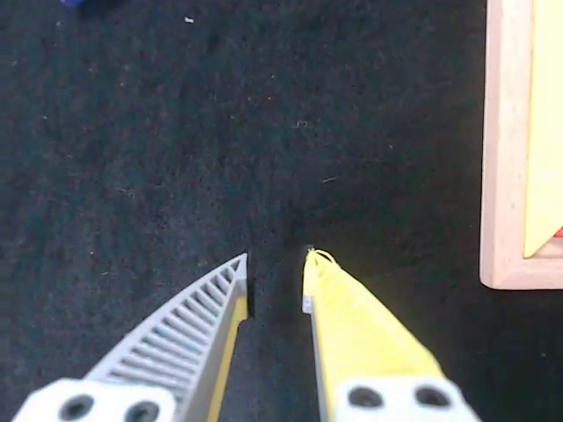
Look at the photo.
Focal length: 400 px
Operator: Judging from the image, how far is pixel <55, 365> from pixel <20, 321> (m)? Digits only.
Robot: 0.021
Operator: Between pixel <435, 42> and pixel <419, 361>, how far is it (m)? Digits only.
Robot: 0.101
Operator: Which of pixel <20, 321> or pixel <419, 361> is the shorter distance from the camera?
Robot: pixel <419, 361>
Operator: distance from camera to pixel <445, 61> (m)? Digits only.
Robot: 0.132
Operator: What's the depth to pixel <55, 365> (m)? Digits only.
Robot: 0.148
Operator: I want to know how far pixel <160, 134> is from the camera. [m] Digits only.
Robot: 0.138
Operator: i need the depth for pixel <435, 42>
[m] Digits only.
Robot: 0.131
